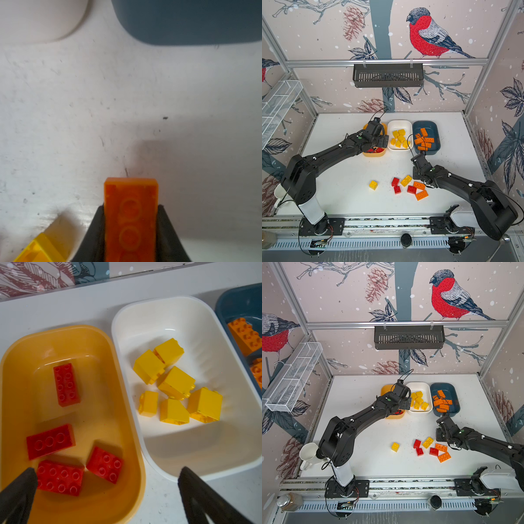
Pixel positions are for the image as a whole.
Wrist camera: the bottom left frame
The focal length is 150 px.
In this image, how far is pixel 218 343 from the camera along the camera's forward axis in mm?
245

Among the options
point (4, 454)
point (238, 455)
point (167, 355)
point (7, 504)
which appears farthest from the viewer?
point (167, 355)

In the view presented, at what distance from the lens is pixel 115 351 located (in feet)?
0.677

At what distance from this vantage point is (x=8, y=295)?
0.303 meters

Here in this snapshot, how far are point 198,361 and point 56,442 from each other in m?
0.265

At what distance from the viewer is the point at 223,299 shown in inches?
10.58

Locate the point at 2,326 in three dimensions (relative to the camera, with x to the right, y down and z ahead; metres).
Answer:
(-0.264, -0.128, 0.260)

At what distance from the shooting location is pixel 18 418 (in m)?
0.189

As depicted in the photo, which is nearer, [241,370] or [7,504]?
[7,504]

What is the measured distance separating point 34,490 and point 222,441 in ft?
0.840

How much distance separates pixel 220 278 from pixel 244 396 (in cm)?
29.7

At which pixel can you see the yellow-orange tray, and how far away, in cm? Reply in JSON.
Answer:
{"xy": [56, 330], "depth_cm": 20.7}

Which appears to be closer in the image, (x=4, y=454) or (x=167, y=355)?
(x=4, y=454)

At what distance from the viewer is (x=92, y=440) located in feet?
0.741

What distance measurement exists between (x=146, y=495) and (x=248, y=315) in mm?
369

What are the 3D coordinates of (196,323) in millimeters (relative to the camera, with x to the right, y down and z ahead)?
(107, -110, 271)

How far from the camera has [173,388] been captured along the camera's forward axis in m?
0.237

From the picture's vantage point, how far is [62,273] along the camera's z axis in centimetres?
31.3
